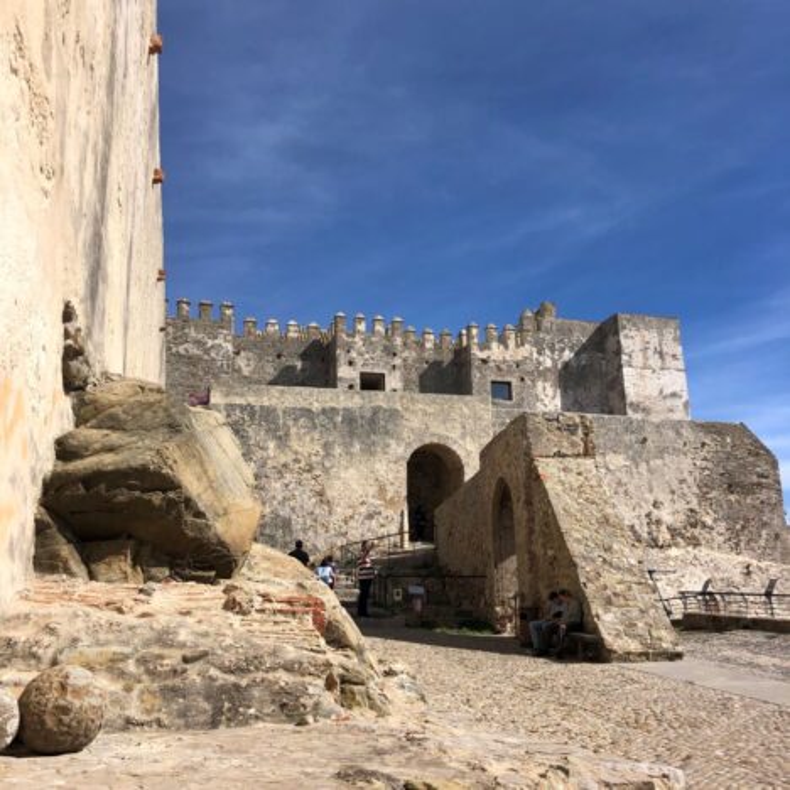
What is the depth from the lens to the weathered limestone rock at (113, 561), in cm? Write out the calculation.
Edges: (86, 565), (140, 565)
Physical size across the view ≈ 25.9 cm
Size in the image = 140 - 86 = 54 px
Focal length ≈ 810 px
Depth = focal length * physical size / size in the image = 810 * 25.9 / 54 = 388.5 cm
